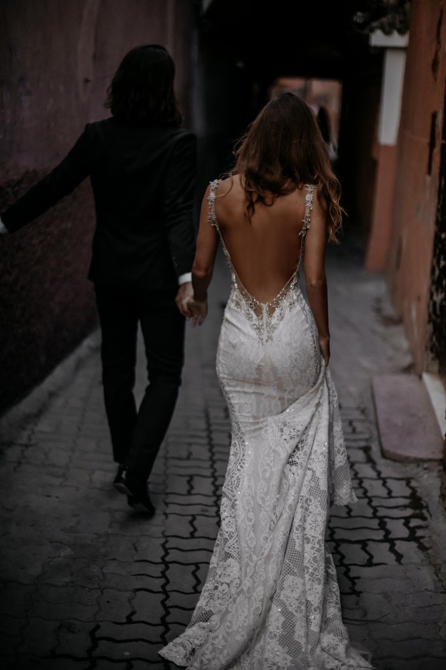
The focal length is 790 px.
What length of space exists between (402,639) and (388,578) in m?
0.41

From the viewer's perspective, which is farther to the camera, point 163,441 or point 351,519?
point 163,441

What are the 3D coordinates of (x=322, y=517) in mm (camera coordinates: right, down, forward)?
(338, 623, 2701)

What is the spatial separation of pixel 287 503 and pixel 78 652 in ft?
2.86

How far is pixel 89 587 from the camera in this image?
3090mm

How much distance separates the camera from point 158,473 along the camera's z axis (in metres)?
4.20

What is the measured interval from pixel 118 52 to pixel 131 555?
476 cm

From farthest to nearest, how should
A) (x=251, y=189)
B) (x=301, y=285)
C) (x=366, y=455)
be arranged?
(x=301, y=285) > (x=366, y=455) > (x=251, y=189)

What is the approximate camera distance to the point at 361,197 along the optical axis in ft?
39.3

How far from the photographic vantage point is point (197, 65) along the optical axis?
1073 centimetres

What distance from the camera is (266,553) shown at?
265 cm

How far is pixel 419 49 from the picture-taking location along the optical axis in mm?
6969

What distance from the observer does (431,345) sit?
518 centimetres

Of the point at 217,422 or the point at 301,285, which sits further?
the point at 301,285

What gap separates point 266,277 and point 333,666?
1.29 m

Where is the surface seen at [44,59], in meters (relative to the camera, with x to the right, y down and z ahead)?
(-1.11, -1.71, 4.93)

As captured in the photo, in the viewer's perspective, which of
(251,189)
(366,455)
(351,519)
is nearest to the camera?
(251,189)

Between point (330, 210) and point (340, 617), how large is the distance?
139 centimetres

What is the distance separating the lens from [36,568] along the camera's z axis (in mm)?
3193

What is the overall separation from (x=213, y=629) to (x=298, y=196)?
1484 millimetres

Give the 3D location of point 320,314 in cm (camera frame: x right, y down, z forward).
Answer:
(34, -7, 276)

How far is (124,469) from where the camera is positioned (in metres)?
3.64

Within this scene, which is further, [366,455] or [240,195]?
[366,455]
